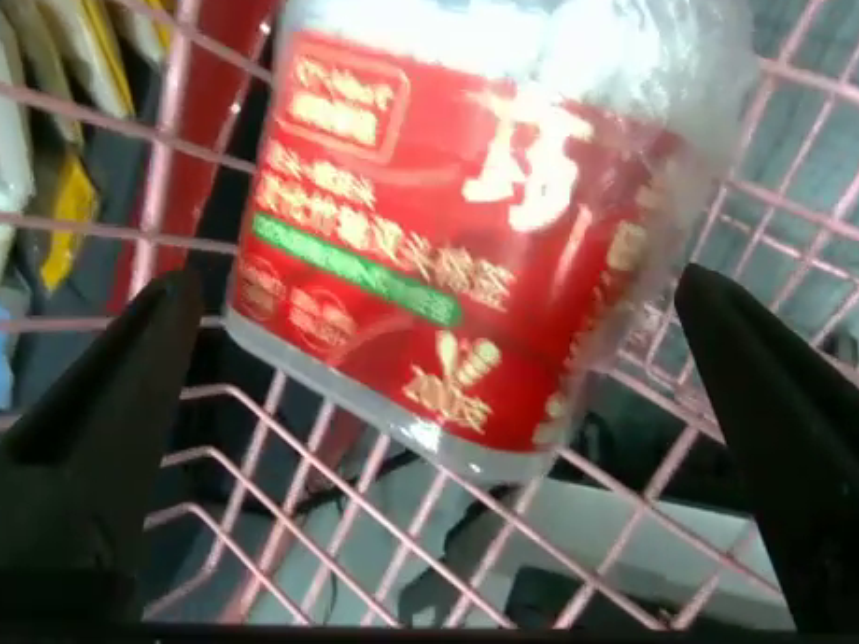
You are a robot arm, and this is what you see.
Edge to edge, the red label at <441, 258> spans 0.09m.
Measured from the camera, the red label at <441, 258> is 0.14m away.
